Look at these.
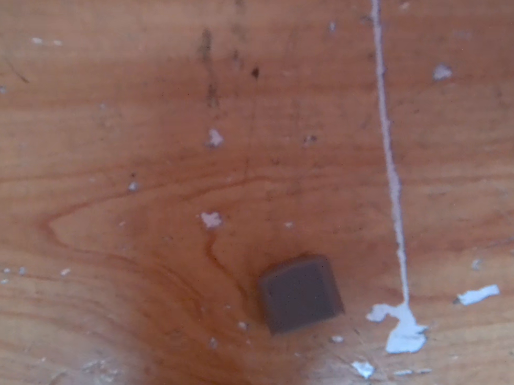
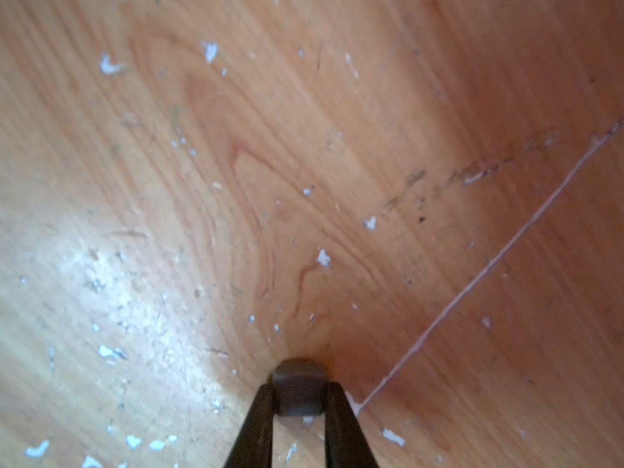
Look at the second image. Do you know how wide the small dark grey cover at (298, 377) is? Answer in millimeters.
17
